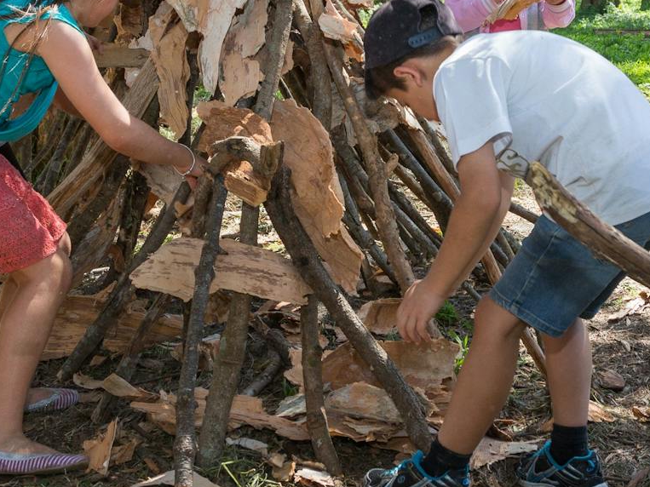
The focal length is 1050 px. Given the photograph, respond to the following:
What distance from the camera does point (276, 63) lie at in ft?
10.3

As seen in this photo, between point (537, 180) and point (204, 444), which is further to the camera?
point (204, 444)

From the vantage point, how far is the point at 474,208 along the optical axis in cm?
218

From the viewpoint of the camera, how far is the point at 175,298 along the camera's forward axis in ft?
12.2

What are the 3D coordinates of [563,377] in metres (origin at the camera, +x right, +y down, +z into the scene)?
(0.61, 0.34, 2.65)

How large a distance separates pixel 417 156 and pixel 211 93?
85 centimetres

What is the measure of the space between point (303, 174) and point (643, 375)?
1.36 metres

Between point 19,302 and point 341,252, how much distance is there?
0.88 meters

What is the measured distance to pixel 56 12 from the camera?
271 centimetres

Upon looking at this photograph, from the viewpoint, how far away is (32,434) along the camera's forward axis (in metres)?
3.12

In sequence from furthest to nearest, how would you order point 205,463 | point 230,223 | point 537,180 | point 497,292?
point 230,223 > point 205,463 > point 497,292 > point 537,180

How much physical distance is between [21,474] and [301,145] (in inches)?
45.8

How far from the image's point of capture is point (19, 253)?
2.86 metres

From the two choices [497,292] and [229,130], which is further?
[229,130]

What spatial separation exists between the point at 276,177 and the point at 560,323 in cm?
97

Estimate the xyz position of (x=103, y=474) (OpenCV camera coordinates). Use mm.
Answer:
(-579, 607, 2864)

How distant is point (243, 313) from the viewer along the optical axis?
2.97 m

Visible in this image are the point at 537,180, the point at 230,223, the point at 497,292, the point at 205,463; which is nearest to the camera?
the point at 537,180

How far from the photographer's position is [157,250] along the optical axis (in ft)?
9.87

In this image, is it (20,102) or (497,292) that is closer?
(497,292)

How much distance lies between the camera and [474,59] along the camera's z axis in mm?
2204

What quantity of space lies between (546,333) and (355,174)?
1.18 meters

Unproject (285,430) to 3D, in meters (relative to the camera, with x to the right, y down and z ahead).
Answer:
(-0.10, 0.51, 2.94)
